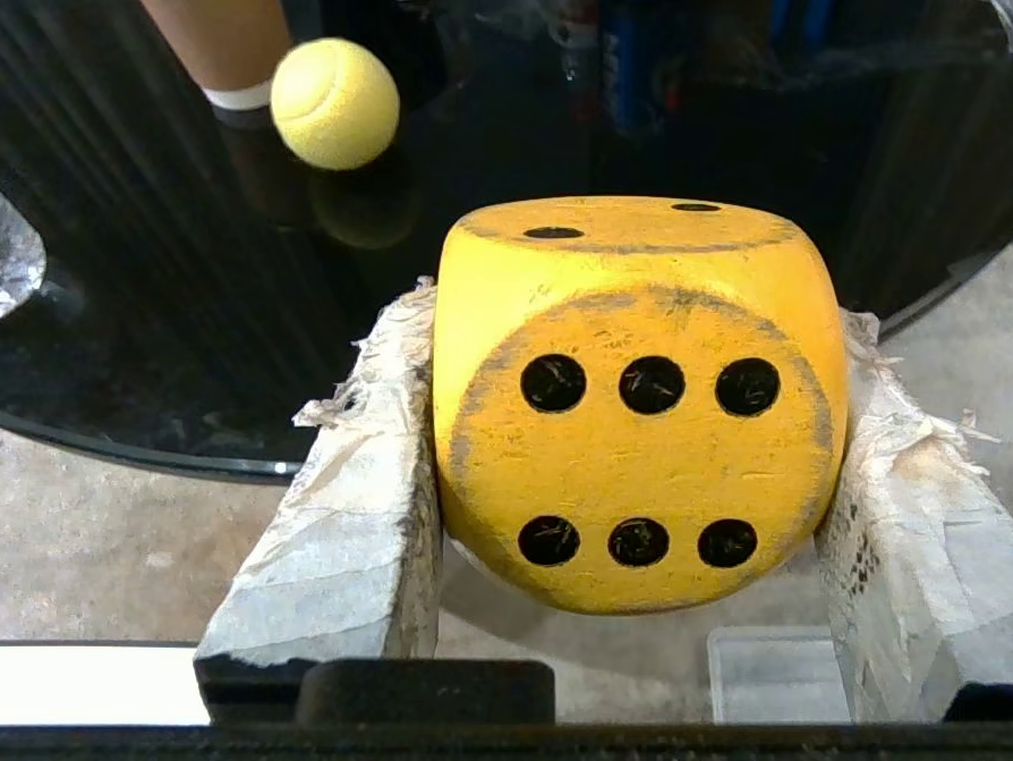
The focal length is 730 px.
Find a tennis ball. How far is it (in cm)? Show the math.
Location: (332, 90)
Opposite edges: (335, 37), (335, 170)
Size in the image = 170 - 37 = 133 px
True size ≈ 6.5 cm
Depth = focal length · true size / size in the image = 730 · 6.5 / 133 = 35.7 cm
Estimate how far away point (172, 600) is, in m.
0.719
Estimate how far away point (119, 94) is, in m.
0.459
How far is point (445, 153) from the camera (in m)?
0.412
